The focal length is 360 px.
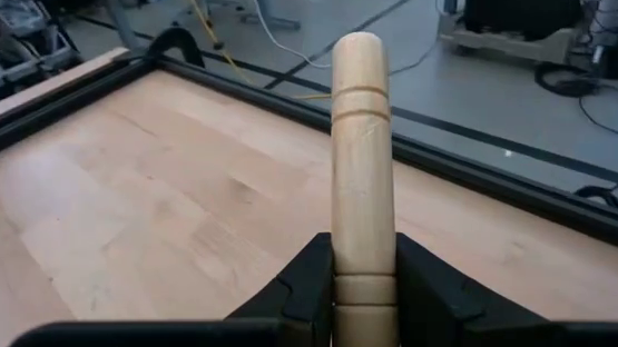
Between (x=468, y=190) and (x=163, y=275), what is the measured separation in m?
0.29

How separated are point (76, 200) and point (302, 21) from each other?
2940 mm

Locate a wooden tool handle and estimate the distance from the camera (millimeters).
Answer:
[361, 150], 95 millimeters

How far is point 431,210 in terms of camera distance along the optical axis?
32.1 cm

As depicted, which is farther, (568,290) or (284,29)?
(284,29)

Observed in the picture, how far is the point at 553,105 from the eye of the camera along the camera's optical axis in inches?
67.59

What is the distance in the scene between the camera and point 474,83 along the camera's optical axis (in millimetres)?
1956

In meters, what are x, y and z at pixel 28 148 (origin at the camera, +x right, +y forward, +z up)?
(-0.398, 0.522, 0.035)

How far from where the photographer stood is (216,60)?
273.4 cm

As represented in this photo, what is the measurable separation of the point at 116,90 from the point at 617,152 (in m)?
1.80

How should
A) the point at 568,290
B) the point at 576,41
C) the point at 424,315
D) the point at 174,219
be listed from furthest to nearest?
1. the point at 576,41
2. the point at 174,219
3. the point at 568,290
4. the point at 424,315

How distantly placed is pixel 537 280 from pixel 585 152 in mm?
1569

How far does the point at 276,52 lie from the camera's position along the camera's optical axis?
266.8cm

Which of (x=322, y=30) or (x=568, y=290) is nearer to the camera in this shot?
(x=568, y=290)

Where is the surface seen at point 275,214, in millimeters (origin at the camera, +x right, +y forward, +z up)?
(-32, 350, -40)

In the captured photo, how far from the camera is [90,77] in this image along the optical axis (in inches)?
24.59

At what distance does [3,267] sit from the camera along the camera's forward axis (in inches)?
14.09

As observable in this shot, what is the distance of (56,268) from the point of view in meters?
0.35
